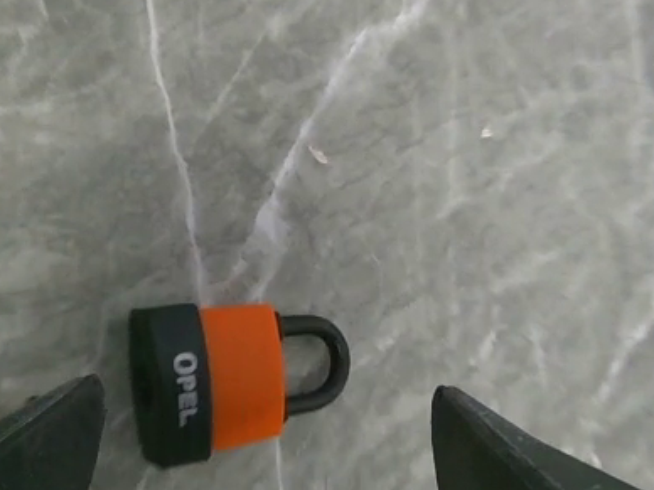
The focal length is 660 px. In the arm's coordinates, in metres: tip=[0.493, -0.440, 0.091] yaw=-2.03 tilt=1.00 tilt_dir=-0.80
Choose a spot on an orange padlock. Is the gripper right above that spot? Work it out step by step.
Orange padlock: at (231, 388)
Spot straight below the gripper: (205, 386)
Offset right in the picture ≈ 0.008 m
Offset up in the picture ≈ 0.000 m
Picture right, in the arm's axes = (cos(yaw), sin(yaw)) = (cos(-2.03), sin(-2.03)) = (-0.443, -0.896)
Picture up, in the arm's axes = (-sin(yaw), cos(yaw)) = (0.896, -0.443)
Move = offset right × picture right + offset up × picture up = 0.008 × (-0.443, -0.896) + 0.000 × (0.896, -0.443) = (-0.004, -0.007) m
New position = tip + move = (0.493, -0.440) + (-0.004, -0.007) = (0.489, -0.447) m
Distance to move = √((-0.004)² + (-0.007)²) = 0.008 m
Lined up (within 0.02 m)? 0.008 < 0.02, so yes
